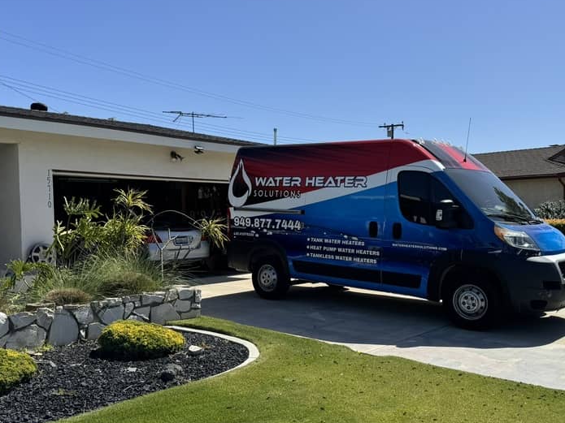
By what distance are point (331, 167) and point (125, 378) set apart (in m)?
5.28

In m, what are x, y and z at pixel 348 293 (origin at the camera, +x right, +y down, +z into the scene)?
(1.32, 1.64, 11.07)

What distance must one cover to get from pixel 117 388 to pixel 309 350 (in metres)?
2.21

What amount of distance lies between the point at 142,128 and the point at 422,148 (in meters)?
7.86

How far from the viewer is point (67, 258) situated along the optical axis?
8.11 meters

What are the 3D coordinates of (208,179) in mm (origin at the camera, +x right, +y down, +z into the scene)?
(-1948, -832, 15169)

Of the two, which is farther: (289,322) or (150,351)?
(289,322)

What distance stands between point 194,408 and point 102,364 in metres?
1.70

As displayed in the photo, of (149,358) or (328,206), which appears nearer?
(149,358)

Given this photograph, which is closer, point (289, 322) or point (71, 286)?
point (71, 286)

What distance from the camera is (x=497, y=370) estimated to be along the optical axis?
571 centimetres

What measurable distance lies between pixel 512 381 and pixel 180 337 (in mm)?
3510

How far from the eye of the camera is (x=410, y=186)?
8.44 m

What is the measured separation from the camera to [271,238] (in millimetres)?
10230

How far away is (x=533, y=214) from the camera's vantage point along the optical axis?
8.47 metres

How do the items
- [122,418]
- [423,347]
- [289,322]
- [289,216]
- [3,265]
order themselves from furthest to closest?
1. [3,265]
2. [289,216]
3. [289,322]
4. [423,347]
5. [122,418]

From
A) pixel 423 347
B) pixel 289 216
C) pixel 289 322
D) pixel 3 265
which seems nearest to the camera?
pixel 423 347

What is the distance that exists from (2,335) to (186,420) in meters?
2.79

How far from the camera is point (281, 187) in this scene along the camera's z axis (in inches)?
399

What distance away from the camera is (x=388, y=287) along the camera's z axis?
342 inches

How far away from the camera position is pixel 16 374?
194 inches

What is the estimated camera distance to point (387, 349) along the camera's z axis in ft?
22.0

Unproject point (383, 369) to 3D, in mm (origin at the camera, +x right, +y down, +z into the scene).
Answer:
(1038, 1624, 5653)
